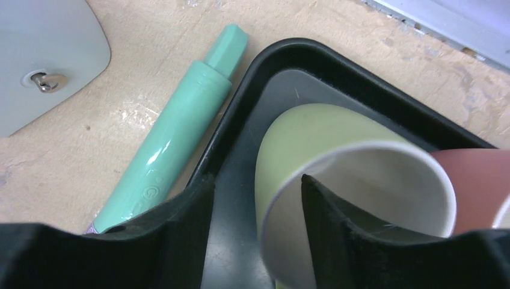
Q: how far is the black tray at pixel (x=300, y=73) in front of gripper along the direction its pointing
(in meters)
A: 0.097 m
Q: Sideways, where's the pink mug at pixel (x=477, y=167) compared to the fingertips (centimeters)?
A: Right: 11.7 cm
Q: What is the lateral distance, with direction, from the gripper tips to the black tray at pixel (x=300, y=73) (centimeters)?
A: Right: 3.3 cm
